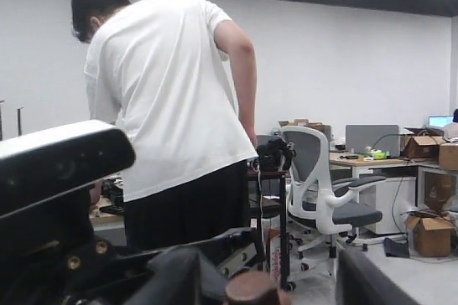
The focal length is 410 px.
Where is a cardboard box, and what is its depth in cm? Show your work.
Position in the image: (416, 147)
Opposite edges: (423, 136), (423, 158)
Apparent span = 158 - 136 = 22 px
Physical span ≈ 22.3 cm
Distance from the camera = focal length * physical span / apparent span = 410 * 22.3 / 22 = 415.6 cm
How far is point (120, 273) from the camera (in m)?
0.175
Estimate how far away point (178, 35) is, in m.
1.331
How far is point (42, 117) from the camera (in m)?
3.662
